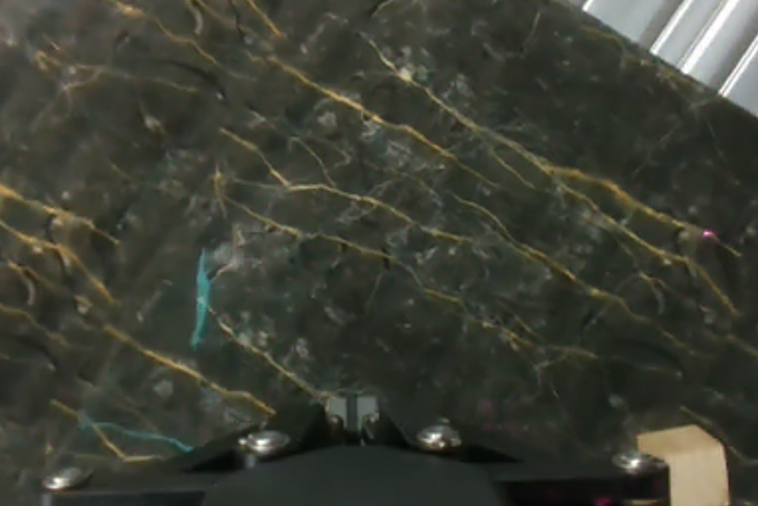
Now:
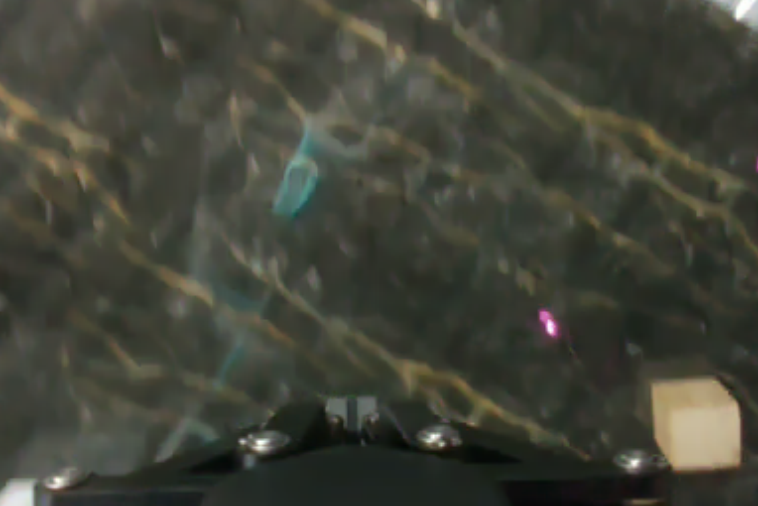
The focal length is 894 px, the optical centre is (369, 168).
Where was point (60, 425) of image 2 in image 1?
out of view
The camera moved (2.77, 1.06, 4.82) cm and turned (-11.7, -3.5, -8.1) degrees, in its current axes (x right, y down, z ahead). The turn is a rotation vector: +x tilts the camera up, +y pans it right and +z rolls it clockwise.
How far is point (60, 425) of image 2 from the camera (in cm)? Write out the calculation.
Same point in image 1: out of view, so can't triangulate
Depth by eye ≈ 42.2 cm
